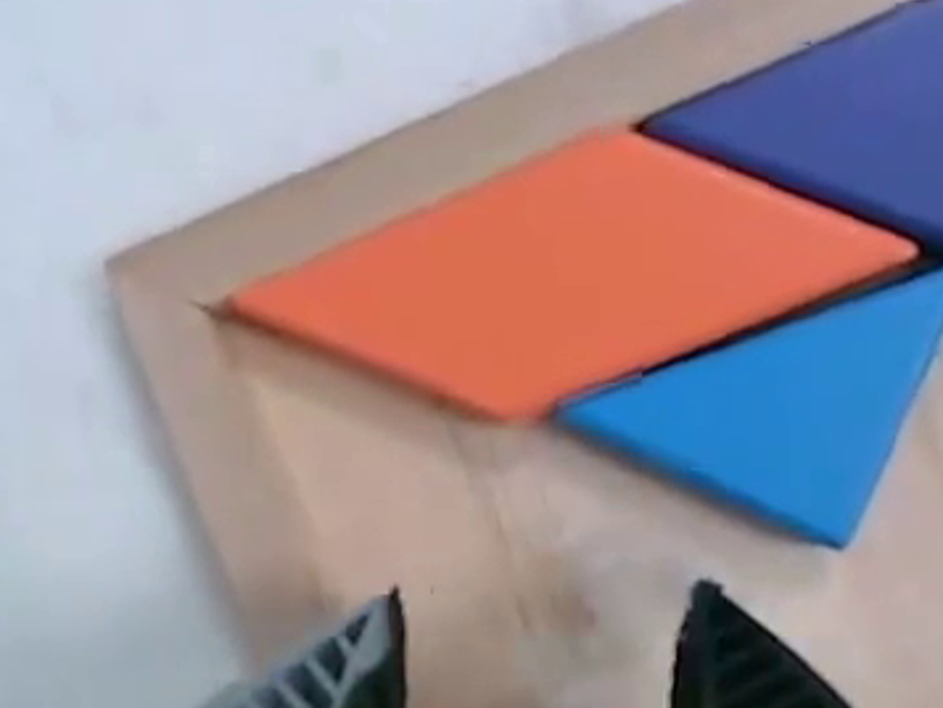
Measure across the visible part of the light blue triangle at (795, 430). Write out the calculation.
Real size ≈ 2.4 cm
Endpoints: (758, 330), (838, 546)
Size in pixels = √((838 - 758)² + (546 - 330)²) = 230 px
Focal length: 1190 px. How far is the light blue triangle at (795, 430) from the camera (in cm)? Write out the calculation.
Distance = focal length × real size / size in pixels = 1190 × 2.4 / 230 = 12.4 cm
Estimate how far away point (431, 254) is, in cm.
13.1
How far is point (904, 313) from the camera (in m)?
0.126
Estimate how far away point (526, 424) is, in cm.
13.6
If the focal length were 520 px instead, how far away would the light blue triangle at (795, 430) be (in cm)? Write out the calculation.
Distance = focal length × real size / size in pixels = 520 × 2.4 / 230 = 5.4 cm
